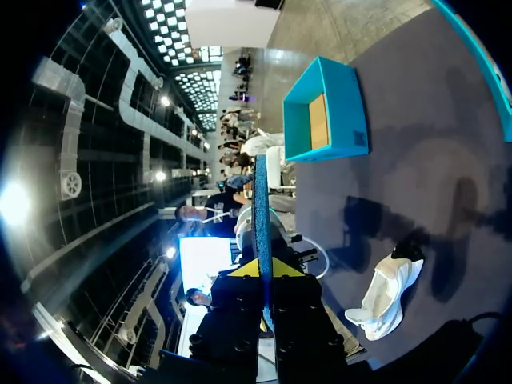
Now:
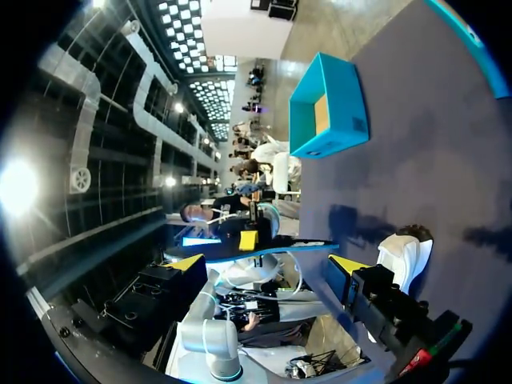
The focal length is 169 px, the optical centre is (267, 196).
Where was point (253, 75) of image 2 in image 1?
[239, 64]
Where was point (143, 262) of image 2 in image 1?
[139, 259]
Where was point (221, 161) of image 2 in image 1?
[210, 151]
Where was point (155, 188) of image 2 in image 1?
[146, 184]
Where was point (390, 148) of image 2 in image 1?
[390, 165]
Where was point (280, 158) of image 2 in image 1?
[272, 153]
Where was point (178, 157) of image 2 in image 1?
[166, 150]
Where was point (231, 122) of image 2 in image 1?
[218, 111]
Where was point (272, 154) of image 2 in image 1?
[263, 148]
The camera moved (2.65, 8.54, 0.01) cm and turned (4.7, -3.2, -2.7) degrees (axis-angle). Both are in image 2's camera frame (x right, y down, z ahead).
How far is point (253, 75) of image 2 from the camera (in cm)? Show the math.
In image 1: (239, 64)
Lens distortion: too large to triangulate
Depth by eye ≈ 588.0 cm
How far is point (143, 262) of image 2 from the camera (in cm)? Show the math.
In image 1: (139, 259)
Lens distortion: too large to triangulate
Depth by eye ≈ 427.7 cm
